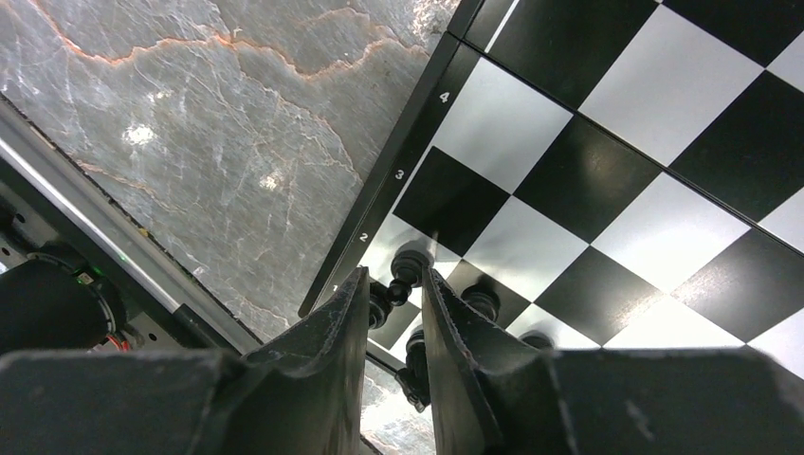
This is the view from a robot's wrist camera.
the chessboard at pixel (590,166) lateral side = right
